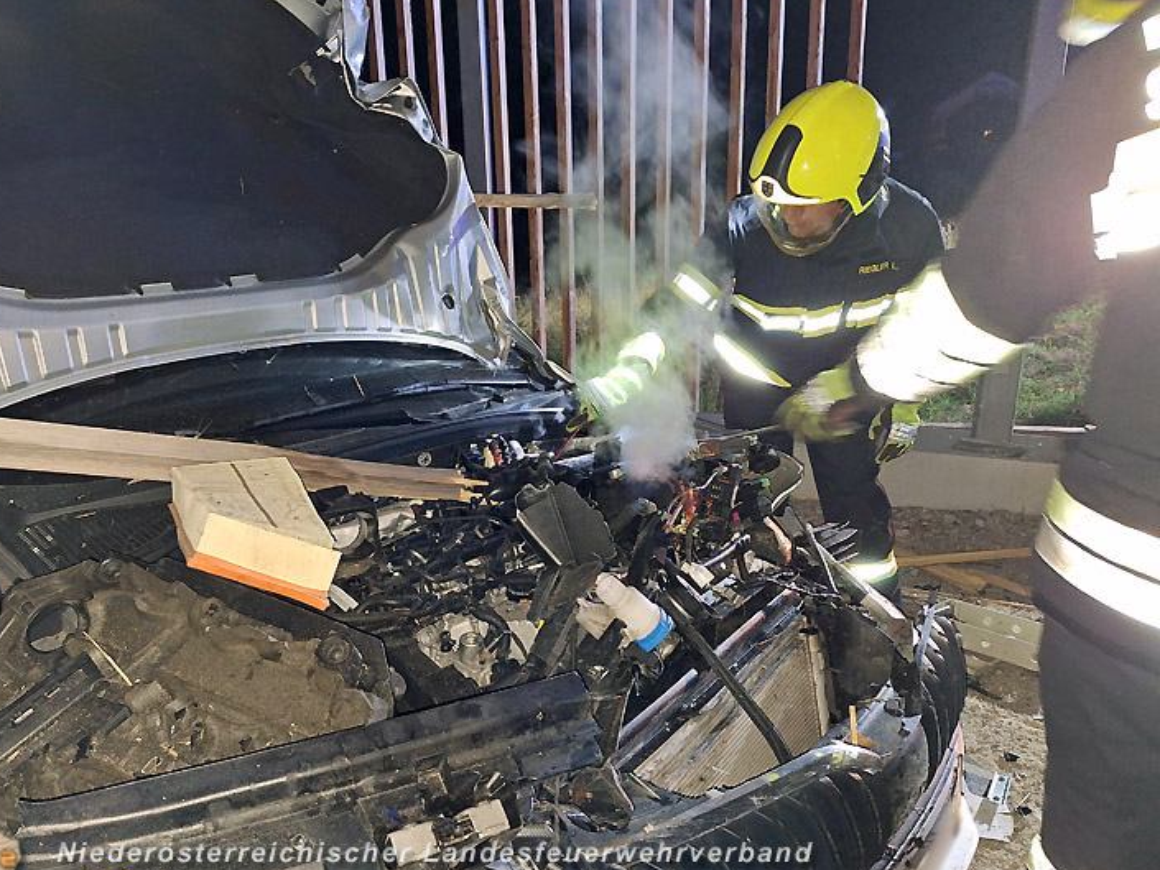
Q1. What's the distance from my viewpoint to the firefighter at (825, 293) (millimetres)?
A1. 3103 mm

